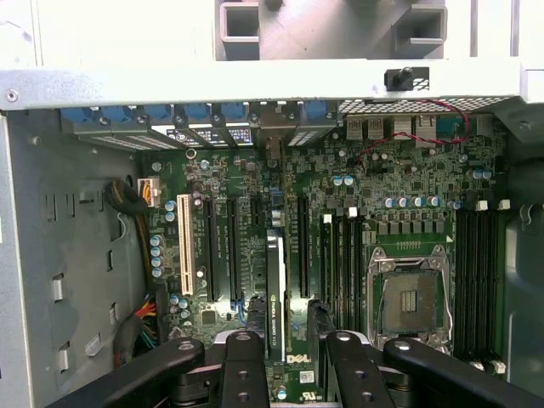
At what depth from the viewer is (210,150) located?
29.0cm

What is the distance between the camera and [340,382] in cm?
7.8

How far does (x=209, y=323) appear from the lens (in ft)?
0.986

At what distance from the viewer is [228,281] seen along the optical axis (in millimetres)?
299

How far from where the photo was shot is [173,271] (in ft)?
0.971

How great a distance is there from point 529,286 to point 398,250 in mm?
112

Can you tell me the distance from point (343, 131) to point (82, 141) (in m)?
0.199

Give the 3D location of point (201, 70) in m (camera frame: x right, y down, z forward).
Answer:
(-0.029, -0.057, 0.139)

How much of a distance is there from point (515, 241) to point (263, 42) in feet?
0.945

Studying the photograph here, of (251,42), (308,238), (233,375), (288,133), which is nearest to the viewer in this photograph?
(233,375)

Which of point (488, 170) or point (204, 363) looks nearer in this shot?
point (204, 363)

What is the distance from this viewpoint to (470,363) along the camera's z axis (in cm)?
29.9

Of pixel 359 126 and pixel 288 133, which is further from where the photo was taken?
pixel 359 126

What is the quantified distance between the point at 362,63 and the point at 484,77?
5.4 cm

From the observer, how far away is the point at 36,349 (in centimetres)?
15.9

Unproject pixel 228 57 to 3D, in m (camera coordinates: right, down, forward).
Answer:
(-0.037, -0.130, 0.287)

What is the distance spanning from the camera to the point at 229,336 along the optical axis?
10.6 centimetres

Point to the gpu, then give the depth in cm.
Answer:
(274,288), 22.9 cm
